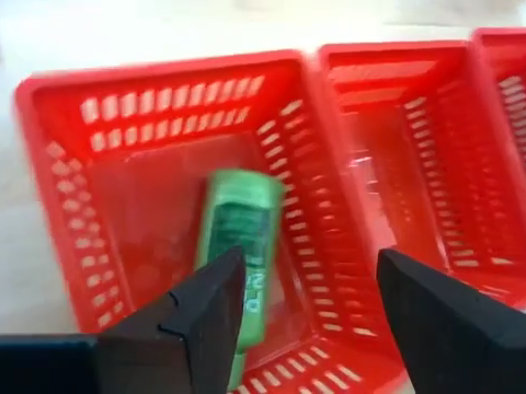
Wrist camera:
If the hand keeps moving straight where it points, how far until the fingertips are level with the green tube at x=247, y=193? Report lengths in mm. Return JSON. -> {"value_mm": 59}
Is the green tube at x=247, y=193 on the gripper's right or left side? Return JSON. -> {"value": "left"}
